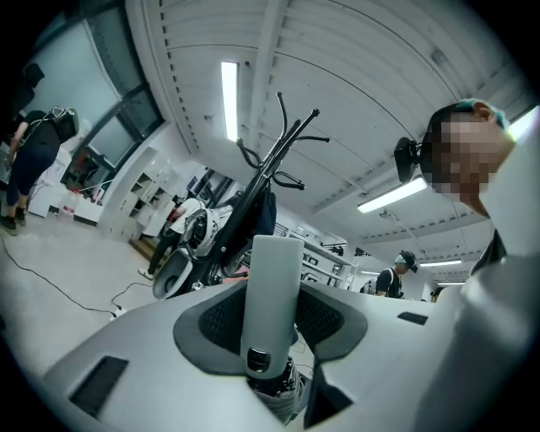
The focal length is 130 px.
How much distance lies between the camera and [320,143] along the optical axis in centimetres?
166.8

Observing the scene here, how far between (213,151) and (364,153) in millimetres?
3393

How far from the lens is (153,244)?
237.6 centimetres

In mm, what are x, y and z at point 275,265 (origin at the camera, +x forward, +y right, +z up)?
(84, 4, -33)

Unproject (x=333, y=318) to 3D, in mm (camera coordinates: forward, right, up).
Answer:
(51, 33, -52)

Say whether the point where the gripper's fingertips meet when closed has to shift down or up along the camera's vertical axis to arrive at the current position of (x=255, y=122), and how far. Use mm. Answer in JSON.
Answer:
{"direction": "up", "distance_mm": 1449}

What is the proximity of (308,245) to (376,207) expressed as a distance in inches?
60.31

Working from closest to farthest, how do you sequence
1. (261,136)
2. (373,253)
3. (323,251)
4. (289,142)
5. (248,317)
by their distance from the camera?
(248,317)
(289,142)
(261,136)
(323,251)
(373,253)

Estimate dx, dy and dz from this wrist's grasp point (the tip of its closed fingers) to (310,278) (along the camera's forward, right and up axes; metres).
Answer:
(2.498, 0.894, -1.320)

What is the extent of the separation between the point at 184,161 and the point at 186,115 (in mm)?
1325

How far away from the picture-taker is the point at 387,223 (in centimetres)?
230.0

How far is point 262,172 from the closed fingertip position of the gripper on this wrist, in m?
0.338

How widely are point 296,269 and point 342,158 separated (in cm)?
216.8

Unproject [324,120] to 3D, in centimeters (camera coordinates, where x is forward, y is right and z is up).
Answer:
(133.4, 70.6, 125.1)

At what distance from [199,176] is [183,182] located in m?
1.035

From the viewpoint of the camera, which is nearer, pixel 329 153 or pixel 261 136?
pixel 329 153

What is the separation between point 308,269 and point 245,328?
294.5 cm

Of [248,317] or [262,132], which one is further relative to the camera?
[262,132]

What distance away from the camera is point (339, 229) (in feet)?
11.066

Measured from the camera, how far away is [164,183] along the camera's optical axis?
7.554 ft

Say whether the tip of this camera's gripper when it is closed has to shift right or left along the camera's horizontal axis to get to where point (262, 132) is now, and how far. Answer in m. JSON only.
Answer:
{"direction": "left", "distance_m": 0.118}

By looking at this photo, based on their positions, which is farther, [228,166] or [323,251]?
[228,166]

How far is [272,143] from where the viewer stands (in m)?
2.093

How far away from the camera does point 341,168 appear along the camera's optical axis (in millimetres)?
1872

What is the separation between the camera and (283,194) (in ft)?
11.492

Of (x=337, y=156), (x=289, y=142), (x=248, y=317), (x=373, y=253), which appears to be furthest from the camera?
(x=373, y=253)

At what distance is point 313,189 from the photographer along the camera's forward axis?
8.873 ft
